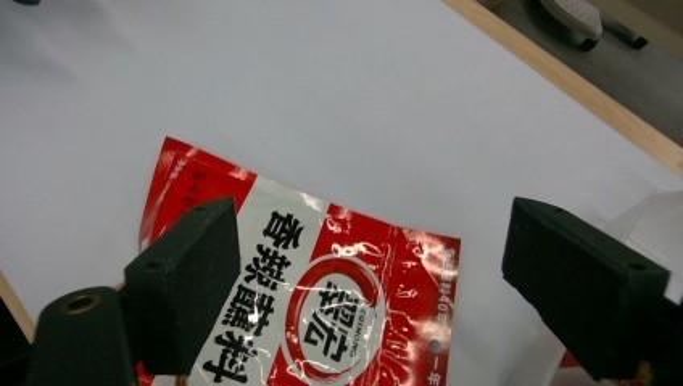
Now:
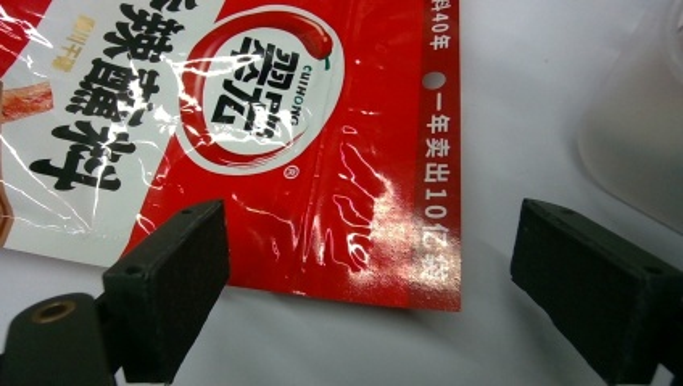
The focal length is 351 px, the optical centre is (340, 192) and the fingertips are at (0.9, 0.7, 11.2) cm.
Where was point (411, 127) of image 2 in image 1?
[418, 377]
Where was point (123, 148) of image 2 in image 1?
[249, 352]
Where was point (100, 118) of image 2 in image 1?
[238, 328]
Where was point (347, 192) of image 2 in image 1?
out of view
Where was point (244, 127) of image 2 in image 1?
[323, 351]
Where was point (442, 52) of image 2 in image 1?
[442, 326]
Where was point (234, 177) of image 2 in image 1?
out of view
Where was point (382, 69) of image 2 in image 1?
[407, 328]
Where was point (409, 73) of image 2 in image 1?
[422, 335]
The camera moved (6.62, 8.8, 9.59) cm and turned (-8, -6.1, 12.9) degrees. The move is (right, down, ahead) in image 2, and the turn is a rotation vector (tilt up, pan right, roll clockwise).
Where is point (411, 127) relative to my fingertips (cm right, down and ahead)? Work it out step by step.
Same point in image 1: (418, 377)
Lens distortion: small
Without the rotation = (418, 377) rotated by (8, 6.1, -12.9) degrees = (486, 299)
Disparity in y = 299 - 127 = 172 px
Pixels from centre = 299 - 192 = 107 px
Depth = (focal length * move down - pixels from centre * move ahead) / disparity = (351 * 8.8 - 107 * 9.59) / 172 = (3088.8 - 1026.13) / 172 = 2062.67 / 172 = 12.0 cm
Right of the camera = (x - centre x) * depth / focal length = (411 - 340) * 12.0 / 351 = 2.4 cm
Down from the camera = (y - centre y) * depth / focal length = (127 - 192) * 12.0 / 351 = -2.2 cm
From the fingertips = (right, down, depth) - fingertips = (2.4, -2.2, 12.0) - (0.9, 0.7, 11.2) = (1.5, -2.9, 0.8) cm
Is that point where the fingertips would close? no
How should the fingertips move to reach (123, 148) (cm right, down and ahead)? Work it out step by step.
Same point in image 1: (249, 352)
Lens distortion: small
Without the rotation = (249, 352) rotated by (8, 6.1, -12.9) degrees = (321, 305)
Disparity in x = 321 - 123 = 198 px
Pixels from centre = 321 - 340 = -19 px
Depth = (focal length * move right - pixels from centre * move ahead) / disparity = (351 * 6.62 - (-19) * 9.59) / 198 = (2323.62 - (-182.21)) / 198 = 2505.83 / 198 = 12.7 cm
Right of the camera = (x - centre x) * depth / focal length = (123 - 340) * 12.7 / 351 = -7.9 cm
Down from the camera = (y - centre y) * depth / focal length = (148 - 192) * 12.7 / 351 = -1.6 cm
From the fingertips = (right, down, depth) - fingertips = (-7.9, -1.6, 12.7) - (0.9, 0.7, 11.2) = (-8.8, -2.3, 1.5) cm
Is that point where the fingertips would close? no
